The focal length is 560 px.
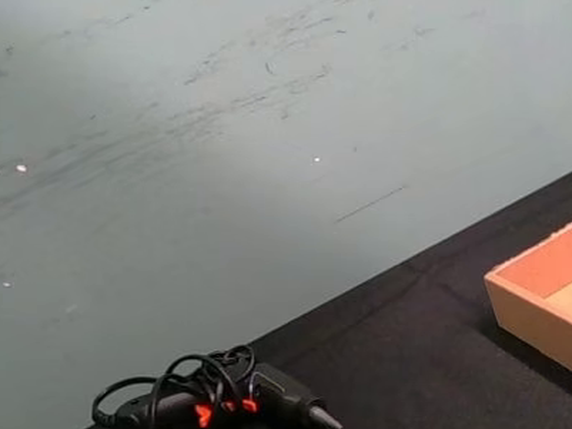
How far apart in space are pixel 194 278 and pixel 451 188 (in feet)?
1.25

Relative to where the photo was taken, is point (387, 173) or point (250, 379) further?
point (387, 173)

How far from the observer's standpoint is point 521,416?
0.930 feet

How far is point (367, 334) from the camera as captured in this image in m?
0.41

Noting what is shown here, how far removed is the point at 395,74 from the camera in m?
0.73

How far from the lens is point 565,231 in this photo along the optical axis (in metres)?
0.35

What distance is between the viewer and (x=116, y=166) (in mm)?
669

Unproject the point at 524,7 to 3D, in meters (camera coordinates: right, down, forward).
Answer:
(0.321, -0.278, 0.755)

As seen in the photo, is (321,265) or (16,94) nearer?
(16,94)

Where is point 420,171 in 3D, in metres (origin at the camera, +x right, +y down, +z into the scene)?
(0.186, -0.059, 0.775)

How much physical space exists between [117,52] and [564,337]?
21.47 inches

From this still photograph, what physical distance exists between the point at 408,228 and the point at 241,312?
262 millimetres

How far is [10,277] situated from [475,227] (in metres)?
0.53

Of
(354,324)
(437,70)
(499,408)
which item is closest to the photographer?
(499,408)

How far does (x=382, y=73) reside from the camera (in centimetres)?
72.6

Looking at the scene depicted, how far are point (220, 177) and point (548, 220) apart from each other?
15.42 inches

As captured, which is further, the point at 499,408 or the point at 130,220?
the point at 130,220

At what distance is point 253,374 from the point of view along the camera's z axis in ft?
1.20

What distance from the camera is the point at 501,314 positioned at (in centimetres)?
34.7

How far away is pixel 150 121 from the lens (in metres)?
0.67

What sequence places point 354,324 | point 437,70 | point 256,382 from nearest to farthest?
1. point 256,382
2. point 354,324
3. point 437,70

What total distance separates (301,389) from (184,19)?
465 mm

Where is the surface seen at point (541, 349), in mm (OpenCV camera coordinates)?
(151, 80, 319)
